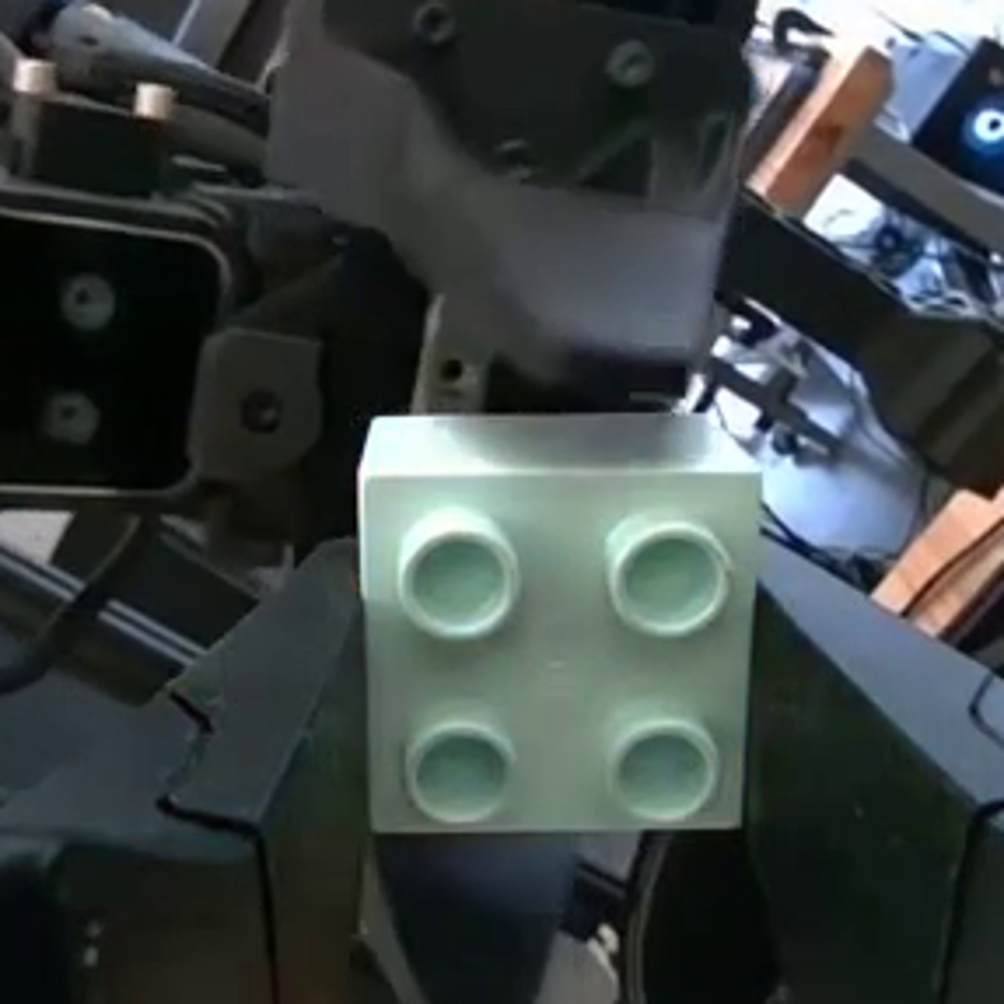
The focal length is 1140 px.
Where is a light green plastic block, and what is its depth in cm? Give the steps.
Position in the image: (557, 526)
Edges: (559, 418), (559, 830)
Size in pixels = 830 - 418 = 412 px
Actual size: about 3.4 cm
Distance from the camera = focal length * actual size / size in pixels = 1140 * 3.4 / 412 = 9.4 cm
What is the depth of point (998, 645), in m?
0.599
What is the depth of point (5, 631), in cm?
61.4
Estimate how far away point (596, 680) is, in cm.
9.1
